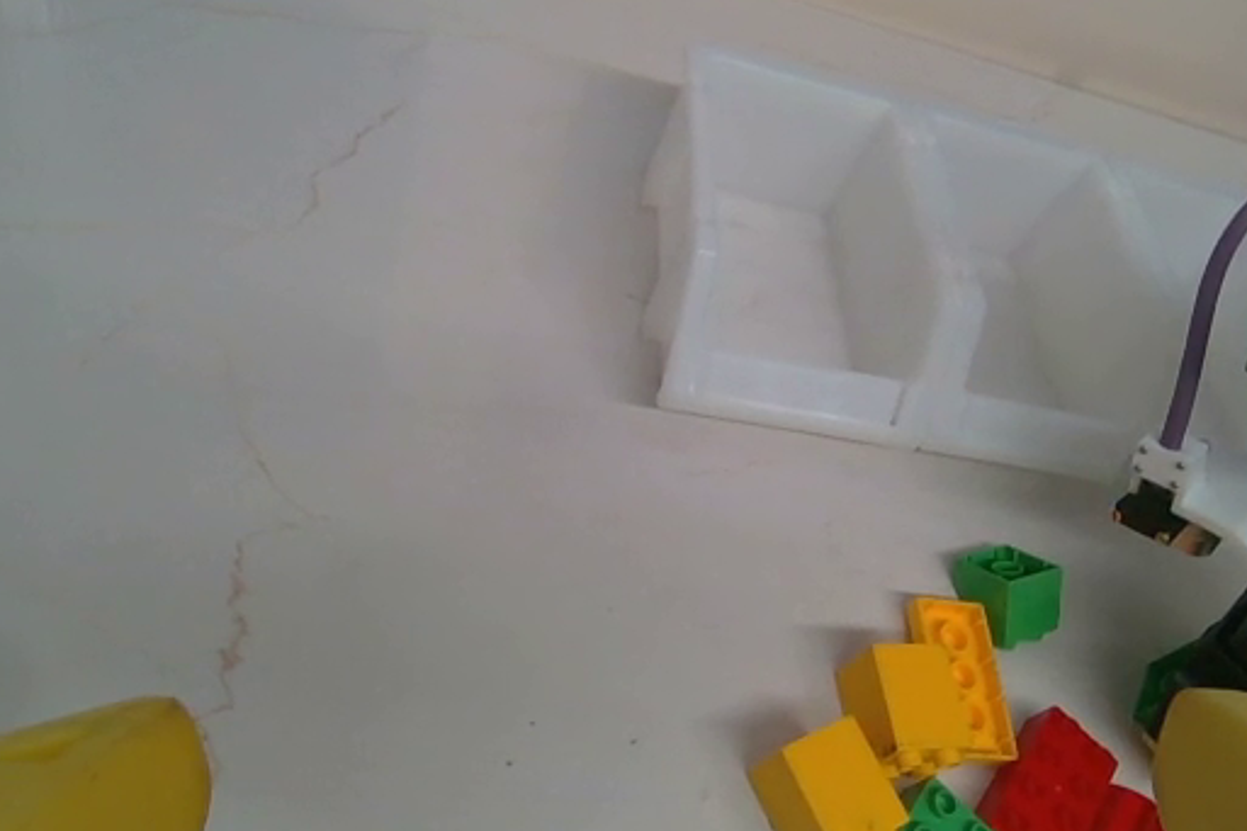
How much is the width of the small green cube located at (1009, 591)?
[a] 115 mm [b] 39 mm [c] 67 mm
b
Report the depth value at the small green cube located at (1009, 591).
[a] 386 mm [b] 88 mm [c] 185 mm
a
